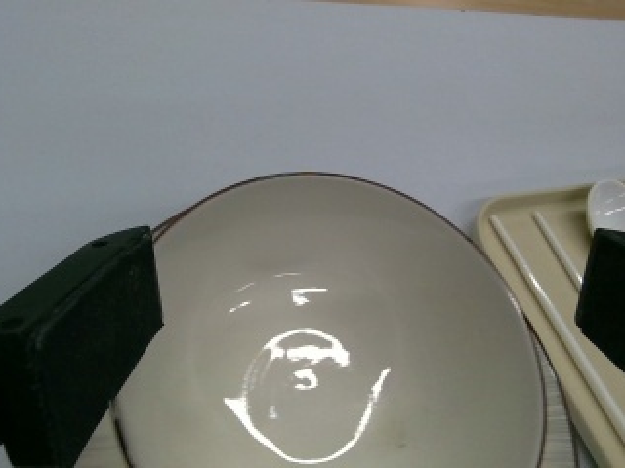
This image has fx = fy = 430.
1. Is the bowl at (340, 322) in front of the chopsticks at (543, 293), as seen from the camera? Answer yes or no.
yes
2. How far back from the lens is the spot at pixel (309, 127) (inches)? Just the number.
10.4
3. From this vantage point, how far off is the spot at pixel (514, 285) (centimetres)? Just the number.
22.3
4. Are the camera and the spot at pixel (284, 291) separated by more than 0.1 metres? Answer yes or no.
yes
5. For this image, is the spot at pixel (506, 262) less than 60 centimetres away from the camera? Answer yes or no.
yes
